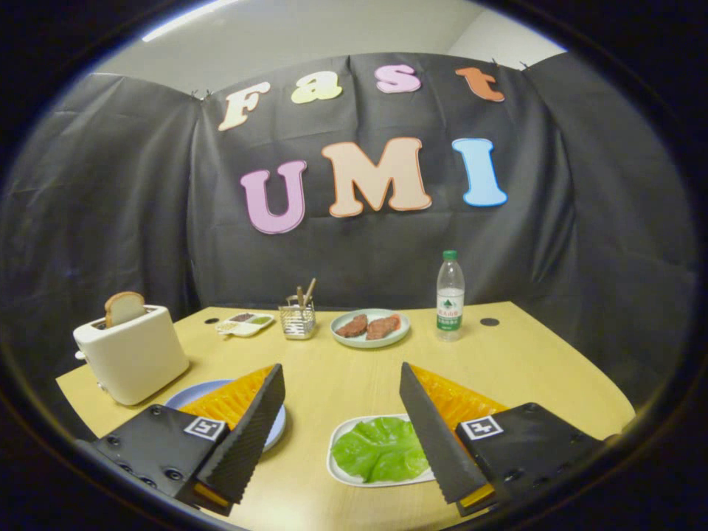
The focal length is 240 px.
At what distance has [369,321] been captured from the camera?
645 millimetres

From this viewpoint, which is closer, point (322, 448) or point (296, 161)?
point (322, 448)

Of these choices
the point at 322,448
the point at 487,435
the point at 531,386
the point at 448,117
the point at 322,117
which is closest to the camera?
the point at 487,435

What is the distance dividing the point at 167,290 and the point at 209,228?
0.38 metres

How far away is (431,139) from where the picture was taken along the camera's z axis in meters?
0.75

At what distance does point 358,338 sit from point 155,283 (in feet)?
2.88

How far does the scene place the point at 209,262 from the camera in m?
0.98

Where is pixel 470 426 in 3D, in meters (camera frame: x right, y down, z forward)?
(0.043, 0.066, 0.061)

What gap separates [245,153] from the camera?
0.88 metres

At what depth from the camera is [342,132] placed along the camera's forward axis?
2.630 ft

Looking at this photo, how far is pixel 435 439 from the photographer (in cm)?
6.9

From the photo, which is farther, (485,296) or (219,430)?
(485,296)

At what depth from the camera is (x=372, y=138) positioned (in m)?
0.79

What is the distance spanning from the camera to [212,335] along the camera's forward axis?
0.60 m

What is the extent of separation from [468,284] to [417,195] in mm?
398

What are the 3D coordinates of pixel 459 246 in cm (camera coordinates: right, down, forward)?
(36.8, -7.8, 78.6)

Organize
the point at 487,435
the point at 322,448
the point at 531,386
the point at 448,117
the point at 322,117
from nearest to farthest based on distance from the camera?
the point at 487,435 < the point at 322,448 < the point at 531,386 < the point at 448,117 < the point at 322,117

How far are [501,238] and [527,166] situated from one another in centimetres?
37.2

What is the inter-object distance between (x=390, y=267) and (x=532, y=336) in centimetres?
53.6

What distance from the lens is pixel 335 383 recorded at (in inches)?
15.23

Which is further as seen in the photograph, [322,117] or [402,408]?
[322,117]

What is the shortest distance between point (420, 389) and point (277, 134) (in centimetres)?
108.9

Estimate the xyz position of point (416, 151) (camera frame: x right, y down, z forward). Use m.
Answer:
(0.225, -0.475, 0.766)
